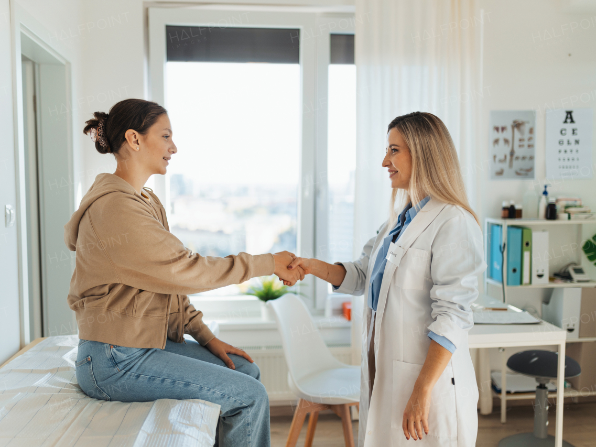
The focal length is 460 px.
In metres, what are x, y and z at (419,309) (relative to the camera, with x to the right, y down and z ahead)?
(0.38, 0.27, 1.42)

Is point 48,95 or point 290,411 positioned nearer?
point 48,95

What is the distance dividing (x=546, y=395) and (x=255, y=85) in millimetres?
2432

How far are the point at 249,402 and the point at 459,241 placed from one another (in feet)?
2.56

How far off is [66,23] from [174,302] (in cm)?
169

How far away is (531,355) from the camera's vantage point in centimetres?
245

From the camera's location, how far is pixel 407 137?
1479mm

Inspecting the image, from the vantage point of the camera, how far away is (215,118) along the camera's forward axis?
2892 millimetres

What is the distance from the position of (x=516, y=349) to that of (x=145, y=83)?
9.59 ft

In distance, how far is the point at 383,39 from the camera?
2.72 m

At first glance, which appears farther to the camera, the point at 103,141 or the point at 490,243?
the point at 490,243

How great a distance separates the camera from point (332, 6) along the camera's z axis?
276 cm

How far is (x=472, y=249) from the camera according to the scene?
1.36 metres

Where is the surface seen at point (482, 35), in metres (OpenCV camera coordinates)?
(1.15, -1.17, 2.86)

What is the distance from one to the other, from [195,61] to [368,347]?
2123mm

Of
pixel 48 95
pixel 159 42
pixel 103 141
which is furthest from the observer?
pixel 159 42

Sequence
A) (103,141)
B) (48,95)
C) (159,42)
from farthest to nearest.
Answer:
(159,42), (48,95), (103,141)

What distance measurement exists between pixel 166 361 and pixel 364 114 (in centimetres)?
190

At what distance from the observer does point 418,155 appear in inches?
57.1

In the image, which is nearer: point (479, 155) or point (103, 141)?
point (103, 141)

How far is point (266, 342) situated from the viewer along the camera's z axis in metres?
2.77

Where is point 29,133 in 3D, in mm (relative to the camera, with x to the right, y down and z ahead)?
(-1357, -453, 2267)

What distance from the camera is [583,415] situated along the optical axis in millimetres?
2874
